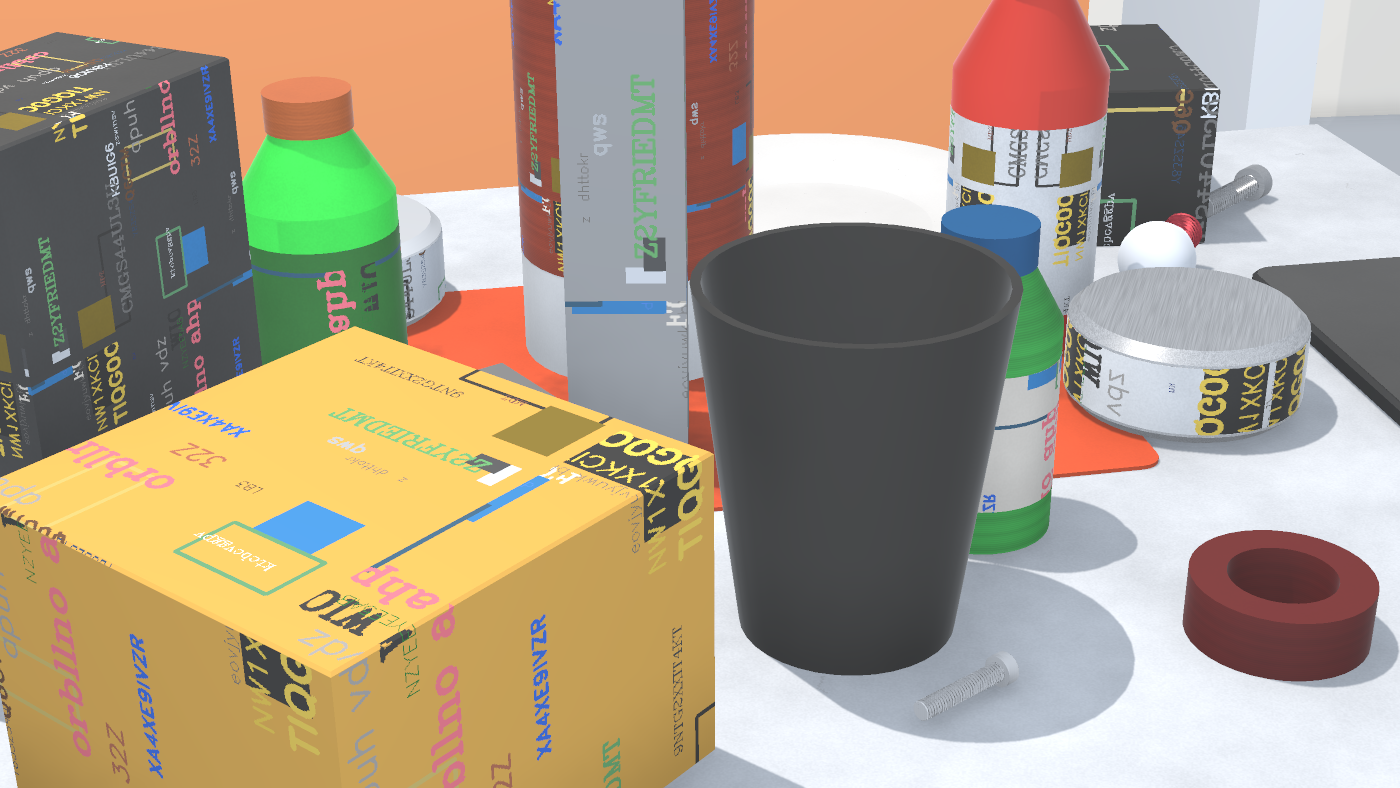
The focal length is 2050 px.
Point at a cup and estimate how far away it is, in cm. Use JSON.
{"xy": [852, 431], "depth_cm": 53.9}
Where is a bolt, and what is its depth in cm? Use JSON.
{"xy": [1241, 189], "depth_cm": 91.9}
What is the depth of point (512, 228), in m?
0.910
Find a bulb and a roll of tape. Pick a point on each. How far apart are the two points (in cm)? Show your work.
Bulb: at (1161, 244), depth ~ 81.4 cm
Roll of tape: at (1277, 627), depth ~ 57.3 cm
Offset across the image ~ 12.7 cm
Depth offset = 81.4 - 57.3 = 24.1 cm
Total distance = sqrt(offset across the image**2 + depth offset**2) = sqrt(12.7**2 + 24.1**2) = 27.2 cm
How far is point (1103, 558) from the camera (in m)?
0.643
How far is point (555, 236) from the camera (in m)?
0.742
